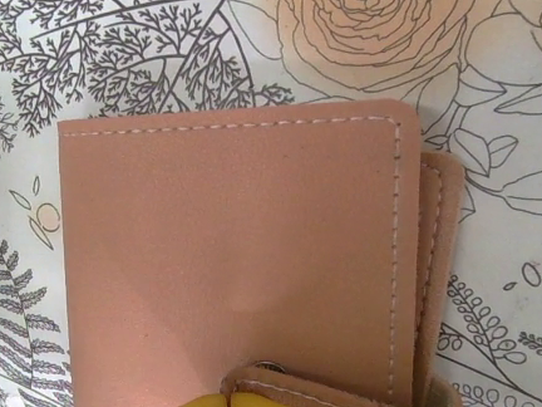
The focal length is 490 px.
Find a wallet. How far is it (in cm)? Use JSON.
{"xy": [260, 251], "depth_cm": 9.0}
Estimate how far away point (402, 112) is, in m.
0.08
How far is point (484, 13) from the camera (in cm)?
8.2
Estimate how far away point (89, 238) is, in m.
0.10
